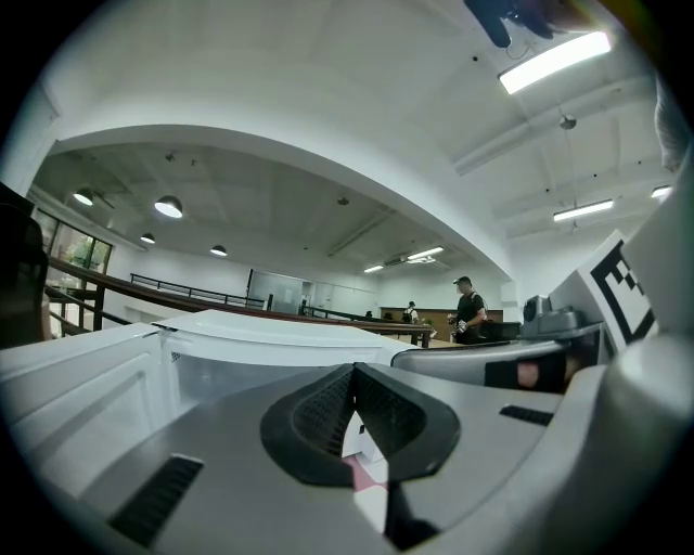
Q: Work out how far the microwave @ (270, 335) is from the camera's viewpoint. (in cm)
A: The camera is separated from the microwave @ (270, 335) by 22.2 centimetres.
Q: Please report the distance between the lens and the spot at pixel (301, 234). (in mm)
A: The range from the camera to the spot at pixel (301, 234) is 5305 millimetres.
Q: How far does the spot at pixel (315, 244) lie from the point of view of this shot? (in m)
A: Looking through the camera, the spot at pixel (315, 244) is about 5.897 metres away.
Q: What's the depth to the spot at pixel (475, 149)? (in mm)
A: The spot at pixel (475, 149) lies at roughly 1725 millimetres from the camera.
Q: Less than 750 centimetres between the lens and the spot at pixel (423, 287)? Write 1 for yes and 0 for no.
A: 1
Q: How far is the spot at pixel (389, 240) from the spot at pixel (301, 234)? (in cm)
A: The direct distance between the spot at pixel (389, 240) and the spot at pixel (301, 234) works out to 289.3 centimetres.
